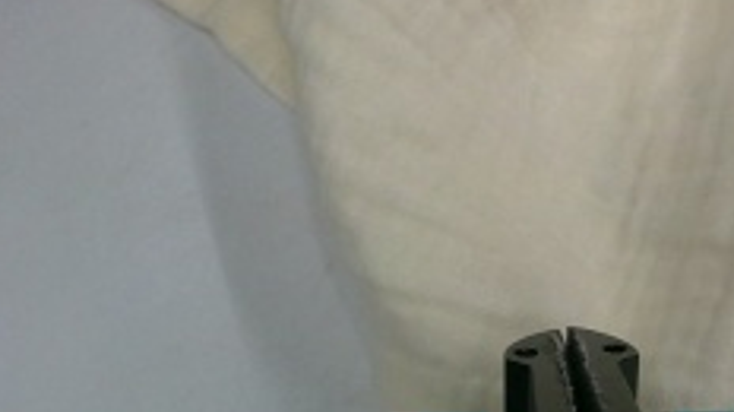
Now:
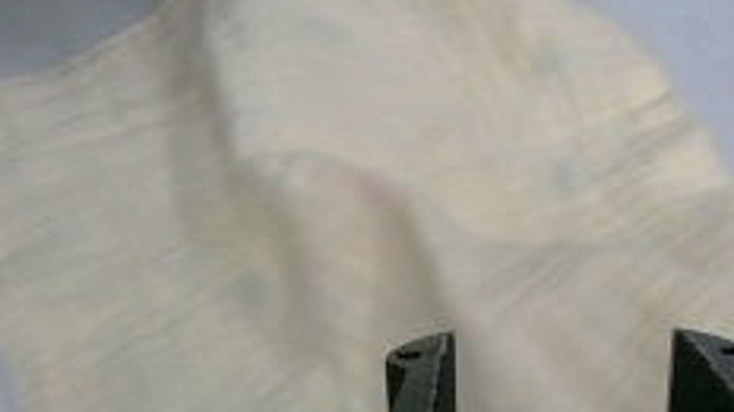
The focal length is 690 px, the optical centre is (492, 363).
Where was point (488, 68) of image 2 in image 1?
out of view
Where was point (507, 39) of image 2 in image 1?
out of view
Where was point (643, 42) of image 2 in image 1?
out of view
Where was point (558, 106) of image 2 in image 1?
out of view
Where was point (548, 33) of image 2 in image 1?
out of view
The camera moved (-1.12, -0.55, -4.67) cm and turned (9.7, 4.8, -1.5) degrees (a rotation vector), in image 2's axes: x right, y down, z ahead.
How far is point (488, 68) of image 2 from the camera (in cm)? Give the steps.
In image 1: out of view, so can't triangulate
Estimated depth ~ 26.6 cm
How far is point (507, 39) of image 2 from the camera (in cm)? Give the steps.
In image 1: out of view, so can't triangulate
Estimated depth ~ 27.4 cm
